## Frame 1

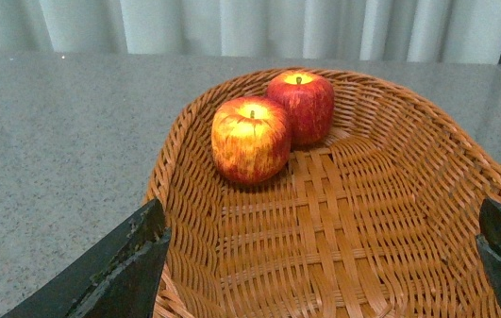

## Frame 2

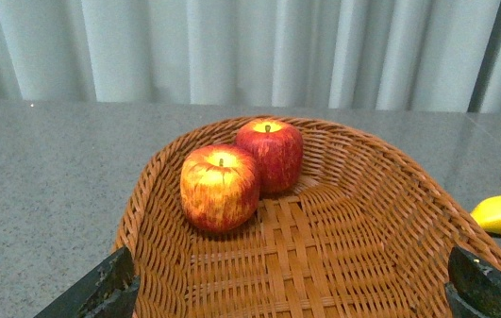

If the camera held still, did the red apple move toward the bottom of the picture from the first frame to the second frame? Yes.
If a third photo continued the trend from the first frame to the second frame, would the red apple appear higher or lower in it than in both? Lower.
